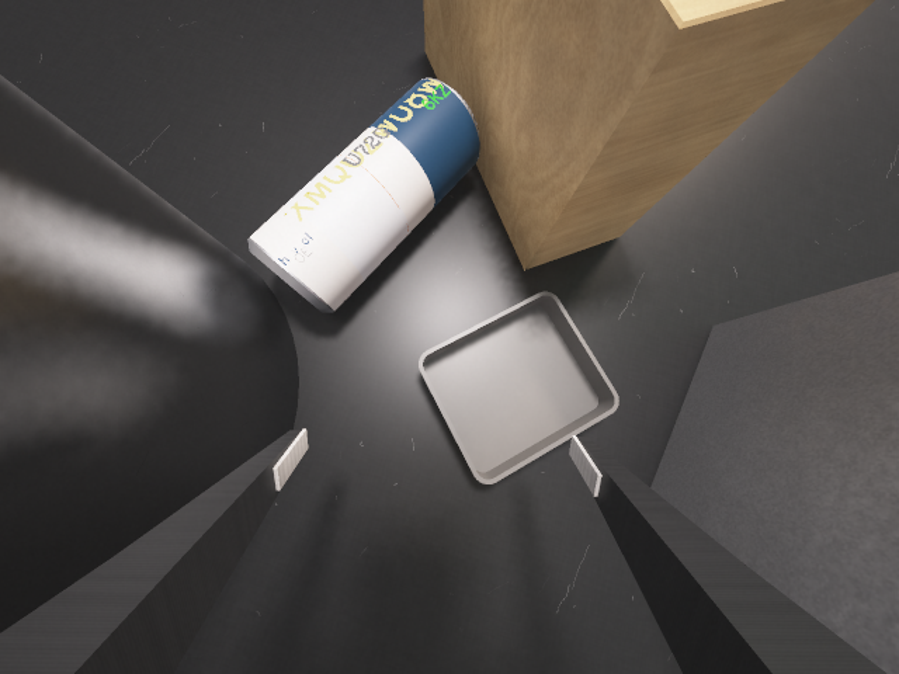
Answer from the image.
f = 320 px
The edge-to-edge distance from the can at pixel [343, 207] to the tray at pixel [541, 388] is 5.1 centimeters.
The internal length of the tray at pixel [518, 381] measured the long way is 8.2 centimeters.
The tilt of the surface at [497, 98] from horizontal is 90°.
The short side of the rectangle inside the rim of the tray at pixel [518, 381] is 7.0 centimeters.
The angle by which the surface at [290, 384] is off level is 90°.
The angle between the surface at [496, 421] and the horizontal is 0°.
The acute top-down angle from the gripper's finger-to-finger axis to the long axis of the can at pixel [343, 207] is 52°.
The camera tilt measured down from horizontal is 78°.
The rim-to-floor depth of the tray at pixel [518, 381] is 1.8 centimeters.
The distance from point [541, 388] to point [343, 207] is 14.2 centimeters.
